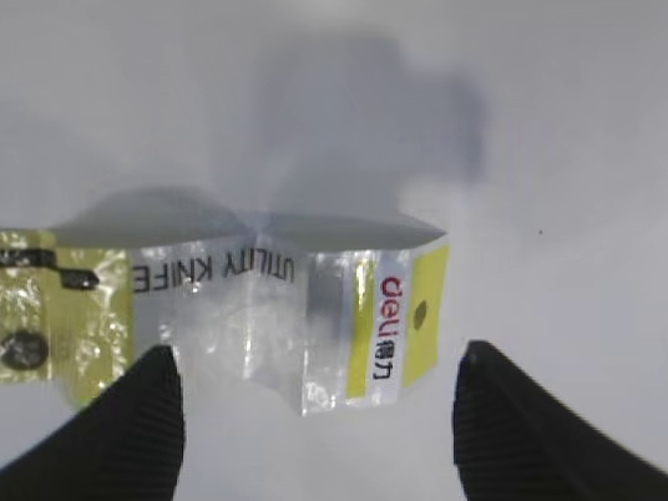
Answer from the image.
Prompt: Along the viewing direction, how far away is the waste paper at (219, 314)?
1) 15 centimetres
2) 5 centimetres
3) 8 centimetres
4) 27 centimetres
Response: 1

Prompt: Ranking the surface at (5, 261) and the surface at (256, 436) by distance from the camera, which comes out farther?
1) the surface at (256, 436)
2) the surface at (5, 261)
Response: 1

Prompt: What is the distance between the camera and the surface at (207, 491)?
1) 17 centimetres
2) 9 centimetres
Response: 1

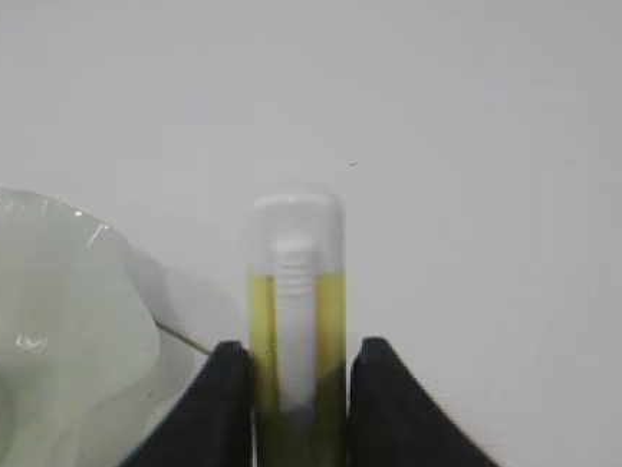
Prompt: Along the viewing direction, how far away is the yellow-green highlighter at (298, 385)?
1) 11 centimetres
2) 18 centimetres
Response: 1

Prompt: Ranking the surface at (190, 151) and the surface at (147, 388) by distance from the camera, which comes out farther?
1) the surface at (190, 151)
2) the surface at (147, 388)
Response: 1

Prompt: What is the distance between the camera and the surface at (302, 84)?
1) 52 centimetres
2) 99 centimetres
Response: 1

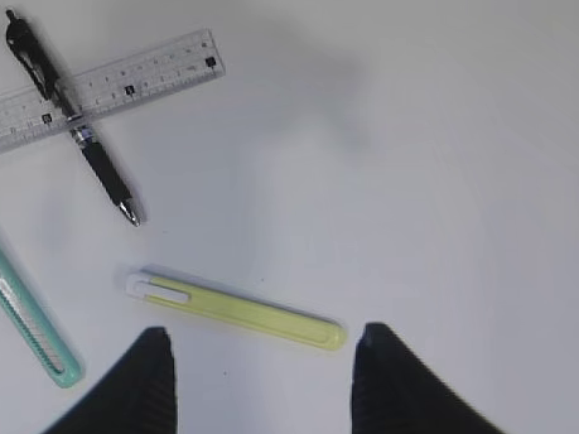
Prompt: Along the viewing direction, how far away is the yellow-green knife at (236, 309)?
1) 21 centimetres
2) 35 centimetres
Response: 2

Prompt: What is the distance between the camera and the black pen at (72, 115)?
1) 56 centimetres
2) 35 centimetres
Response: 2

